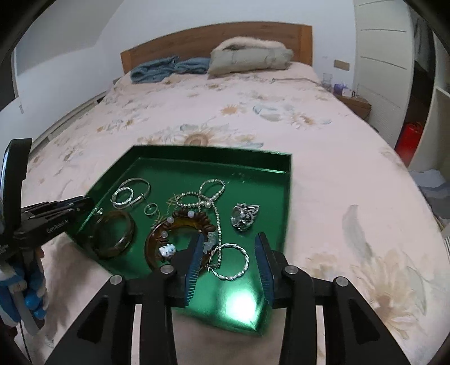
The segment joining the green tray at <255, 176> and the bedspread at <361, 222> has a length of 162 millimeters.
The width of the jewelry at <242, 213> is 27 millimeters.
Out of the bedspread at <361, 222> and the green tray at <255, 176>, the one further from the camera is the green tray.
